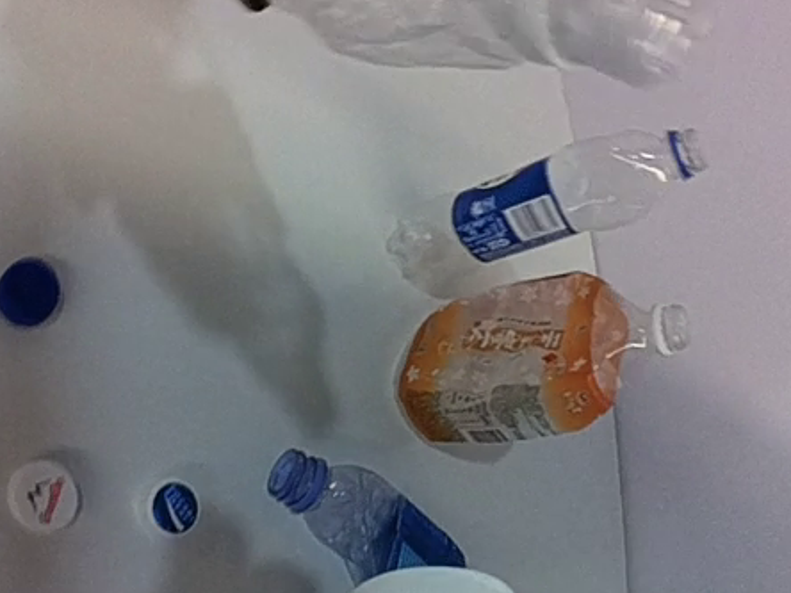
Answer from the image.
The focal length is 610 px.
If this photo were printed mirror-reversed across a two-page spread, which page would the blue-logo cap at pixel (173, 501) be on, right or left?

Right.

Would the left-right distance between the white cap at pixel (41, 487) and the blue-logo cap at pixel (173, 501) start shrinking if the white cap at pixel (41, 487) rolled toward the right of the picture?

Yes.

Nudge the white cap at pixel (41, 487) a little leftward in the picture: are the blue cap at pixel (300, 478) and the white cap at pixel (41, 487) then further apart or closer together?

Further apart.

